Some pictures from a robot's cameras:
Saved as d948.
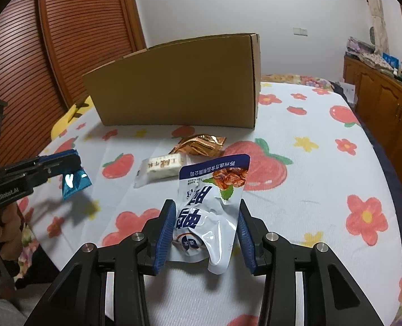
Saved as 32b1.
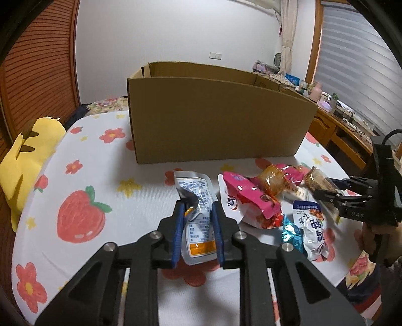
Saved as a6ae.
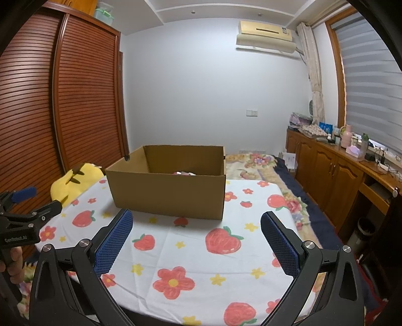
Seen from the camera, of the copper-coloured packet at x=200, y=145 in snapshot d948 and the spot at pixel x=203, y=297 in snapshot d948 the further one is the copper-coloured packet at x=200, y=145 in snapshot d948.
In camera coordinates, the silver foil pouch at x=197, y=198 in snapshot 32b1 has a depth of 11.6 centimeters.
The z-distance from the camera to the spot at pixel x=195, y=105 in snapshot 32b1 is 16.8 centimeters.
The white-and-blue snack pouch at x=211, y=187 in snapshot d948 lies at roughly 11.8 centimeters from the camera.
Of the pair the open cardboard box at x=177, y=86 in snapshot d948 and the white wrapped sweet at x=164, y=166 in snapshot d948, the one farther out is the open cardboard box.
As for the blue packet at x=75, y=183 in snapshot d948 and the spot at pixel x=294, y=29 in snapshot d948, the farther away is the spot at pixel x=294, y=29 in snapshot d948.
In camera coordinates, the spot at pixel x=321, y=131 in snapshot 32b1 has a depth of 105.9 centimeters.
